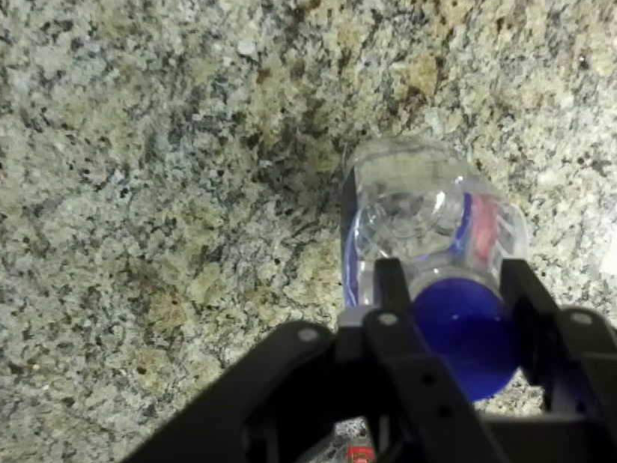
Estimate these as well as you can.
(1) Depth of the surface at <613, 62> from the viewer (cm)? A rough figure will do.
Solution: Depth: 31 cm.
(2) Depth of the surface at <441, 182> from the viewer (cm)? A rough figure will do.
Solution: Depth: 19 cm.
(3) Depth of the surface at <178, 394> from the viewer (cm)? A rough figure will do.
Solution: Depth: 39 cm.
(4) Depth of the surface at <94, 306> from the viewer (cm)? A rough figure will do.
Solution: Depth: 38 cm.
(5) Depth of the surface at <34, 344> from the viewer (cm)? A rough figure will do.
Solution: Depth: 39 cm.
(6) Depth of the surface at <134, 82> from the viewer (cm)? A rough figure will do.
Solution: Depth: 33 cm.
